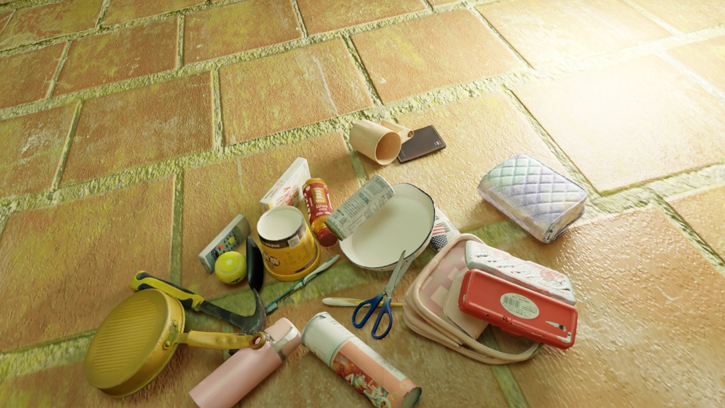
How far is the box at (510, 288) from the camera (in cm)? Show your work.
Endpoints: (462, 277), (577, 320)
True size ≈ 20.5 cm
Size in the image = √((577 - 462)² + (320 - 277)²) = 123 px
Focal length ≈ 520 px
Distance = focal length · true size / size in the image = 520 · 20.5 / 123 = 86.7 cm
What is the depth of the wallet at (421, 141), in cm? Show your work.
Endpoints: (397, 158), (444, 142)
True size ≈ 12.3 cm
Size in the image = √((444 - 397)² + (158 - 142)²) = 50 px
Distance = focal length · true size / size in the image = 520 · 12.3 / 50 = 127.9 cm
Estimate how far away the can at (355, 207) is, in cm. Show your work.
Endpoints: (332, 232), (387, 181)
True size ≈ 15.0 cm
Size in the image = √((387 - 332)² + (232 - 181)²) = 75 px
Distance = focal length · true size / size in the image = 520 · 15.0 / 75 = 104.0 cm
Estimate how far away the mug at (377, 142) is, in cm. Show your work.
Endpoints: (354, 124), (399, 151)
True size ≈ 13.0 cm
Size in the image = √((399 - 354)² + (151 - 124)²) = 52 px
Distance = focal length · true size / size in the image = 520 · 13.0 / 52 = 130.0 cm
